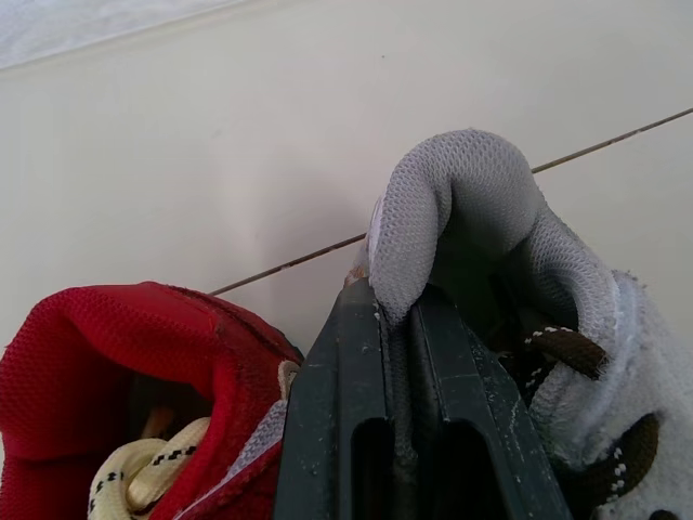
What distance is the red shoe at (130, 348) from the camera at (inches)? Just the number. 3.0
What distance is the spot at pixel (284, 402) from the camera at (inches)? Just the number. 2.9
What distance is the spot at pixel (74, 245) from the camera at (inches)? Just the number. 6.0
What distance is the spot at pixel (354, 219) from the camera at (inches)? Just the number. 5.6
What distance is the spot at pixel (227, 220) from the camera at (inches)? Just the number. 5.8
What distance is the spot at pixel (242, 365) from the camera at (inches)? Just the number. 3.1
Tell me if the spot at pixel (675, 254) is nearer to the camera than 3.5 in. nope
Calculate the distance from the red shoe at (130, 348) to the spot at pixel (354, 219). Report lengths in inches. Just the number. 3.2
